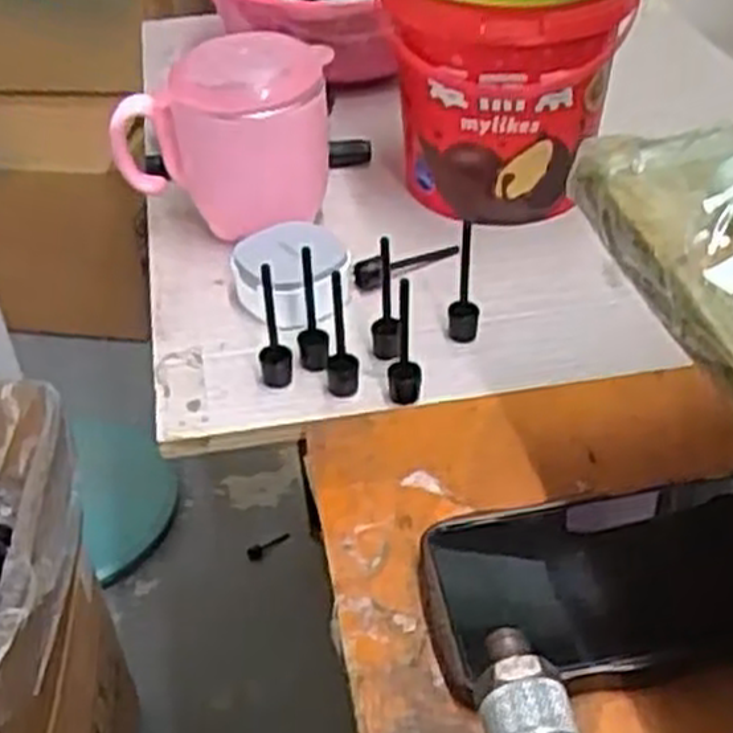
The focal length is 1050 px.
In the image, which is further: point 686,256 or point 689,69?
point 689,69

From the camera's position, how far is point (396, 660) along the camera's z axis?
0.370 metres

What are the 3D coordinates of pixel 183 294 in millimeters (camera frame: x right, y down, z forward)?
(-94, -37, 548)

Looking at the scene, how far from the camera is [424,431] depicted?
454 mm

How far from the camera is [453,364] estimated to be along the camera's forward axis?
498 millimetres

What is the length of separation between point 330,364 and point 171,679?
85.1 cm

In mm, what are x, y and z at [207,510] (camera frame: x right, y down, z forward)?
(-211, 190, 1402)

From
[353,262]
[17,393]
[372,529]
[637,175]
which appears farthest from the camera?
[17,393]

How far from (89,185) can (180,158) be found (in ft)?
3.135

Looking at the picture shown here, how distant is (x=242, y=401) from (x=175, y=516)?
3.127ft

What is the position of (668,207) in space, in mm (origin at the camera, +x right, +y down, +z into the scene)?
(97, -51, 337)

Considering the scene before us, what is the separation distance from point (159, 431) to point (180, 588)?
2.892 feet

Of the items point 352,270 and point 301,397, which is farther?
point 352,270

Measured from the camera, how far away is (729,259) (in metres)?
0.304

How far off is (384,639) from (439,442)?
0.101 m

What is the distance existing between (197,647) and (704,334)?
104.9 centimetres

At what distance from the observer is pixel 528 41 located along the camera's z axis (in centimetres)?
50.7

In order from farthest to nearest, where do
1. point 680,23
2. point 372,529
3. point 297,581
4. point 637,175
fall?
point 297,581 > point 680,23 > point 372,529 > point 637,175

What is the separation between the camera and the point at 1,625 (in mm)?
711

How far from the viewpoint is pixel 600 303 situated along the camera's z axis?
0.525m

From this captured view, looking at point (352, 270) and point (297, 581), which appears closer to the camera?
point (352, 270)

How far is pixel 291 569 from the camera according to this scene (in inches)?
50.97

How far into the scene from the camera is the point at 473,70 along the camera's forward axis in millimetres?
522
